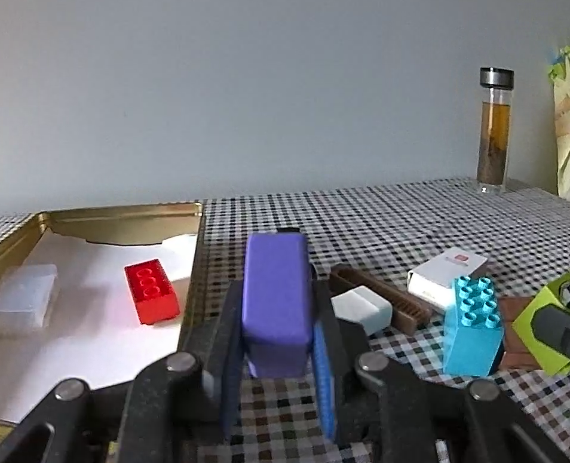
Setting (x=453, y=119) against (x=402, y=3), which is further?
(x=453, y=119)

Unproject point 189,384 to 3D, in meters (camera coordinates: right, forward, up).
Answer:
(-0.021, 0.075, -0.035)

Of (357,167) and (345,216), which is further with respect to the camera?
(357,167)

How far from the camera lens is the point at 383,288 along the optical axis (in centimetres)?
27.7

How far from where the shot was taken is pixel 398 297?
265 mm

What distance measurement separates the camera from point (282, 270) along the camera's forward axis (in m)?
0.106

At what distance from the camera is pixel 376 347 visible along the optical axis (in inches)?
9.09

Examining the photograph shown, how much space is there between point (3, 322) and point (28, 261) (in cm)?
11.2

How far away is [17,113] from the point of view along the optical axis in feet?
1.413

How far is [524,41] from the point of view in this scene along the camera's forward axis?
1.825 feet

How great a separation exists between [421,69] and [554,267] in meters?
0.393

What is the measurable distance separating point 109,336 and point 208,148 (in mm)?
349

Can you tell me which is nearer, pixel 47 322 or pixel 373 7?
pixel 47 322

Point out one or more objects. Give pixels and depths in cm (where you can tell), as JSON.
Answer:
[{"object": "clear box", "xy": [23, 306]}, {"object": "purple block", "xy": [276, 305], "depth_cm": 9.9}, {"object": "counter", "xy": [405, 221], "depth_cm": 44.0}, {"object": "red brick", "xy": [151, 293], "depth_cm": 25.2}, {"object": "turquoise brick", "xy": [472, 326], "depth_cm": 18.7}]

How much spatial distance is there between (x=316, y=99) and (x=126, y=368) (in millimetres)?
454

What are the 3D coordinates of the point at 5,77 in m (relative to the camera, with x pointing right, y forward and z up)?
(-0.436, 0.404, 0.229)

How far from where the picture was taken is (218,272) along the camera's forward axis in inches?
13.12

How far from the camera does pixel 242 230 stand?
16.60 inches
